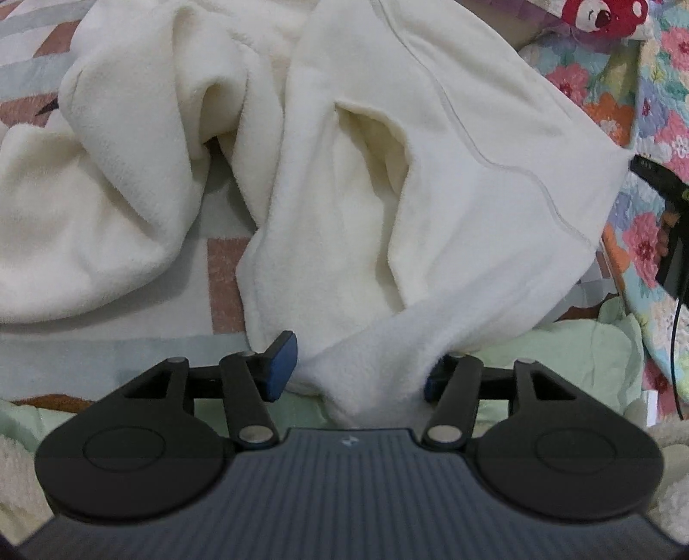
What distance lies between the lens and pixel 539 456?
0.047 meters

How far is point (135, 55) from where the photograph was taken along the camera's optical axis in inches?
3.39

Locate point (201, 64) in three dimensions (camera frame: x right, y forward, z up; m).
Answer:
(-0.062, 0.108, 0.085)

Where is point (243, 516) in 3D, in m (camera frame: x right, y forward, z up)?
(-0.017, 0.038, -0.040)

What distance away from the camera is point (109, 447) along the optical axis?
1.77 inches

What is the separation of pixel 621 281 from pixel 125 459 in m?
0.742

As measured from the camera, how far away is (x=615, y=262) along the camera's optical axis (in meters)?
0.493

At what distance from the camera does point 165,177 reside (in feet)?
0.380

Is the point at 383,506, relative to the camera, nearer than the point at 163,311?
Yes

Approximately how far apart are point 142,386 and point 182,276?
83mm

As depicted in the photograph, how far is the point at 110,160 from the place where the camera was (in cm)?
9.8

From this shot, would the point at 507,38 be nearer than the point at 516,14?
No

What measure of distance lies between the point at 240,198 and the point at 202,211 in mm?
25

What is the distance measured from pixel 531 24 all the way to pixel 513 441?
0.720 m

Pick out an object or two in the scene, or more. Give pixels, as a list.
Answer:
- pale green cloth (581,353)
- checked bedsheet (224,276)
- cream fleece garment (431,181)

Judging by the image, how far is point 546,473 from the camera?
1.66 inches

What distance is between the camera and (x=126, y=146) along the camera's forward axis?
99 mm

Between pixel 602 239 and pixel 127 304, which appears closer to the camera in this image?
pixel 127 304
